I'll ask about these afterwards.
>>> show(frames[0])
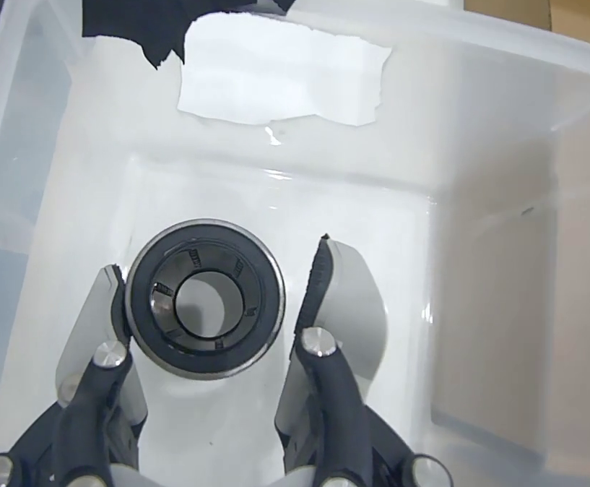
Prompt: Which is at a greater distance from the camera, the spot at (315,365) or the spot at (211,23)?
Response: The more distant is the spot at (211,23).

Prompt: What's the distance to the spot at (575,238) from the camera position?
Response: The camera is 12.9 centimeters from the spot at (575,238).

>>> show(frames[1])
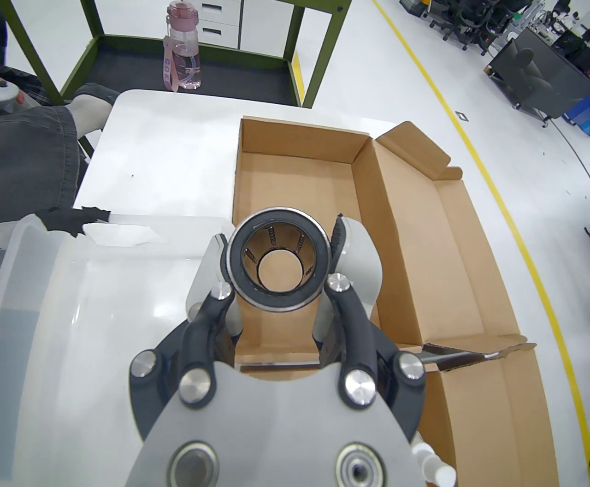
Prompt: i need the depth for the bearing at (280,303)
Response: It's 10.5 centimeters away.

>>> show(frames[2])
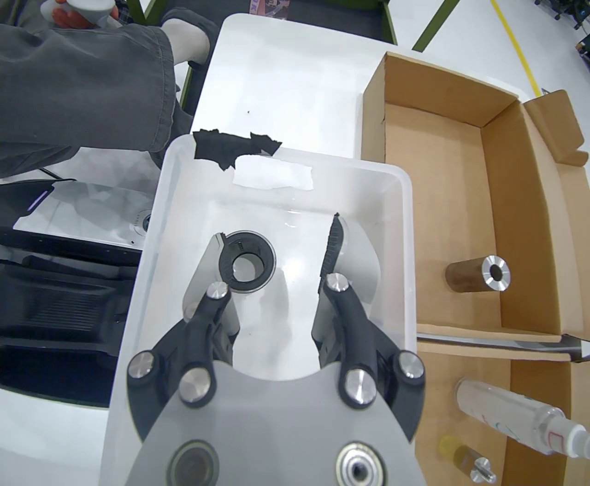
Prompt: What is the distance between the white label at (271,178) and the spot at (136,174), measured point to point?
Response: It's about 83.5 centimeters.

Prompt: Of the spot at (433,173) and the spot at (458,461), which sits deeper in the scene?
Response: The farther one is the spot at (433,173).

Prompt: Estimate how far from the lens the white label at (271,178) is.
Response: 21.0 centimeters or so.

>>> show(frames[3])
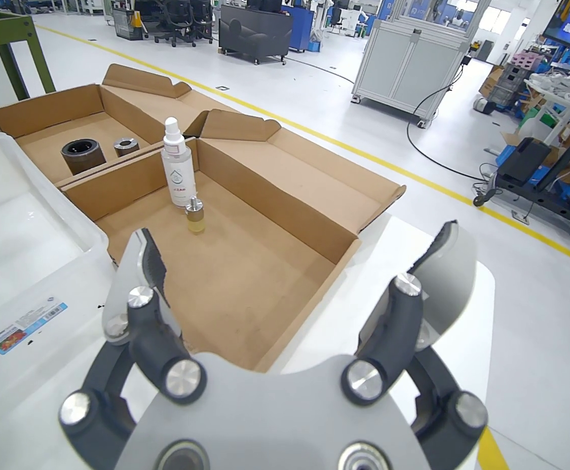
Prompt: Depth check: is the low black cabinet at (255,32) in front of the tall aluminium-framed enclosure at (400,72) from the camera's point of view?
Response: no

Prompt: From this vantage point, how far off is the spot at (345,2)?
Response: It's roughly 526.8 centimeters from the lens.

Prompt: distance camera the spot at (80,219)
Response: It's 24.1 centimeters away.

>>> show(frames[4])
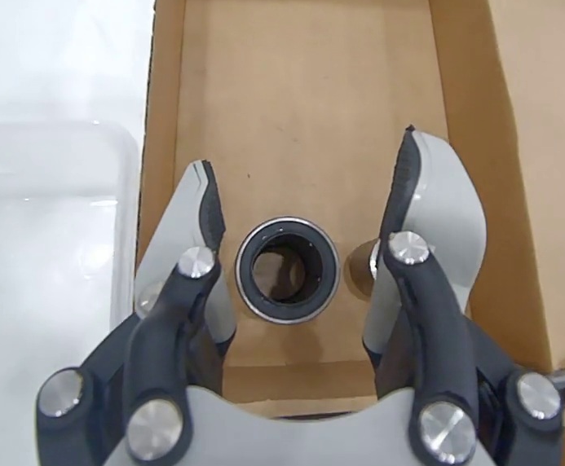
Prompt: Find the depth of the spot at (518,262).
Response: Depth: 22.0 centimeters.

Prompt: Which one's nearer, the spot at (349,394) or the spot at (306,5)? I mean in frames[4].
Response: The spot at (349,394) is closer.

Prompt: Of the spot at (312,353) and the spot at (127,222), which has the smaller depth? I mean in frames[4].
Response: The spot at (127,222) is closest.

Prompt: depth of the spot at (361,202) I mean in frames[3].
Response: Roughly 44.0 centimeters from the viewpoint.

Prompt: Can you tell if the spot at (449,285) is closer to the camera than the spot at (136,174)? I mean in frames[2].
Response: yes

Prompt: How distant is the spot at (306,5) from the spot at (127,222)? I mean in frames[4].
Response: I'd say 22.3 centimeters.

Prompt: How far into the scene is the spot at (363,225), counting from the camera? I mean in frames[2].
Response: 24.5 centimeters, roughly.

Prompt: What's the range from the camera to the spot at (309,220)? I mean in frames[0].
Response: Around 19.1 centimeters.

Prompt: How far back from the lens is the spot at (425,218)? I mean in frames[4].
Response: The depth is 9.6 centimeters.

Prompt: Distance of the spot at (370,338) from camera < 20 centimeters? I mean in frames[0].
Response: yes

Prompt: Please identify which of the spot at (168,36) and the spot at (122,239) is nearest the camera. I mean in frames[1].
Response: The spot at (122,239), it seems.

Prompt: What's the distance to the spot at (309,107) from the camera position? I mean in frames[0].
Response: Close to 14.4 centimeters.

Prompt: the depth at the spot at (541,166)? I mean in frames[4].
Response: Around 21.9 centimeters.

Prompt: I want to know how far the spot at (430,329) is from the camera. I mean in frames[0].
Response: About 19.1 centimeters.

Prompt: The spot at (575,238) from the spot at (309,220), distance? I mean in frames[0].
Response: Estimated: 10.8 centimeters.

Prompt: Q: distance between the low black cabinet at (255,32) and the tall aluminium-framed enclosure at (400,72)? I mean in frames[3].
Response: Straight line: 194.9 centimeters.

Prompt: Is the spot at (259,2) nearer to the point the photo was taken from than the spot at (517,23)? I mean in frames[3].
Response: yes

